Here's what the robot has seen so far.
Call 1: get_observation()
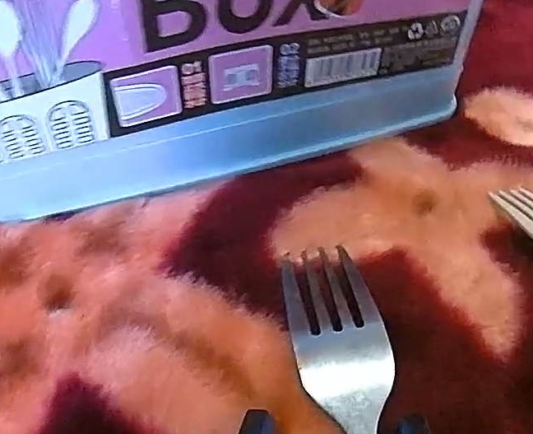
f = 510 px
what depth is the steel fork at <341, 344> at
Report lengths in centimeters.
12.1 cm
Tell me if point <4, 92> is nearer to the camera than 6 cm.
no
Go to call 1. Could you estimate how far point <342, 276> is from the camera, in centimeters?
13.9 cm
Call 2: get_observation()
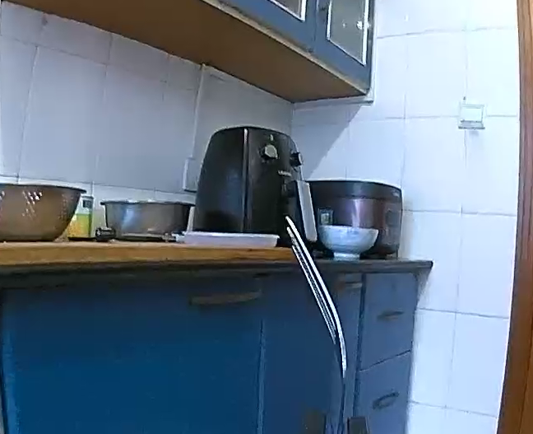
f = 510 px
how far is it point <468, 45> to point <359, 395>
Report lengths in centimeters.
111.1 cm
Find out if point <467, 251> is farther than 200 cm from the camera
no
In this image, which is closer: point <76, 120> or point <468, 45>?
point <76, 120>
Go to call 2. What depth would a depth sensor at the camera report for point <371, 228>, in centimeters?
134.2 cm
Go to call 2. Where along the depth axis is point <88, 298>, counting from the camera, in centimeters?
56.9 cm
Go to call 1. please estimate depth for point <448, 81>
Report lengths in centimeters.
18.3 cm
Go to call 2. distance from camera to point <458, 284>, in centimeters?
142.2 cm
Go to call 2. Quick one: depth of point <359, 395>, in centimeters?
115.6 cm
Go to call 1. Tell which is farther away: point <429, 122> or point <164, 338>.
point <429, 122>
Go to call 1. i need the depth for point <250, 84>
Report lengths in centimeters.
15.1 cm
